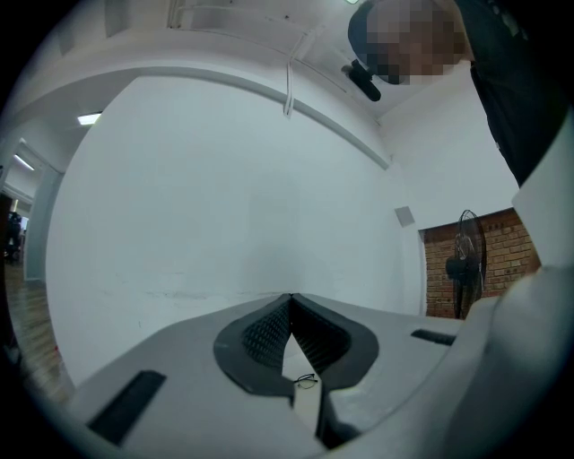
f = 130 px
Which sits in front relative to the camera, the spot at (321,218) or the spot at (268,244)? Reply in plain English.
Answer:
The nearer one is the spot at (268,244).
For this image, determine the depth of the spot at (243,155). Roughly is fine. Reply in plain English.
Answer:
The depth is 512 millimeters.
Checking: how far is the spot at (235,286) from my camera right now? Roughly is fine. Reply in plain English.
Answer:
I'd estimate 412 millimeters.
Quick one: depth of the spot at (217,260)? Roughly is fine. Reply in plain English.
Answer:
404 millimeters.
